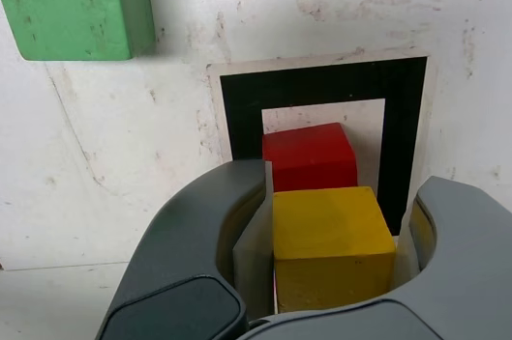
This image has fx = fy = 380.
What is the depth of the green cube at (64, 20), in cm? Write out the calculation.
Real size ≈ 5.3 cm
Edge pixels: (8, 20), (153, 20)
Size in pixels = 153 - 8 = 145 px
Distance from the camera = focal length · real size / size in pixels = 380 · 5.3 / 145 = 13.9 cm
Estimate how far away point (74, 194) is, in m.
0.215
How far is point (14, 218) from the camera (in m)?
0.224
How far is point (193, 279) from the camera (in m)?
0.075
